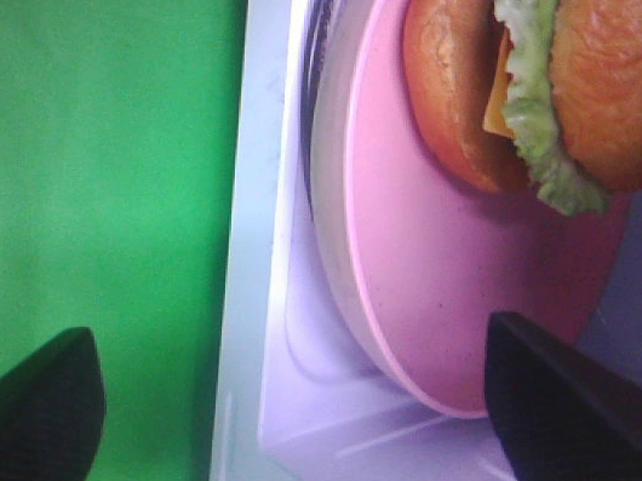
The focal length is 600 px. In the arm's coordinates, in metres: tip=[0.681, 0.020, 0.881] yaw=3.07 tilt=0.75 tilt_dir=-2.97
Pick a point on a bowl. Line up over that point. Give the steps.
Bowl: pixel (443, 262)
Spot straight below the gripper: (42, 246)
Error right in the image ≈ 0.148 m
Error up in the image ≈ -0.020 m
Image right, in the arm's axes = (cos(yaw), sin(yaw)) = (cos(3.07), sin(3.07)) = (-0.997, 0.072)
Image up, in the arm's axes = (-sin(yaw), cos(yaw)) = (-0.072, -0.997)
Move = error right · image right + error up · image up = 0.148 · (-0.997, 0.072) + (-0.020) · (-0.072, -0.997) = (-0.146, 0.031) m
New position = tip + move = (0.681, 0.020) + (-0.146, 0.031) = (0.535, 0.051) m
Distance to move = √((-0.146)² + 0.031²) = 0.149 m
Lined up already (within 0.02 m)? 0.149 ≥ 0.02, so no
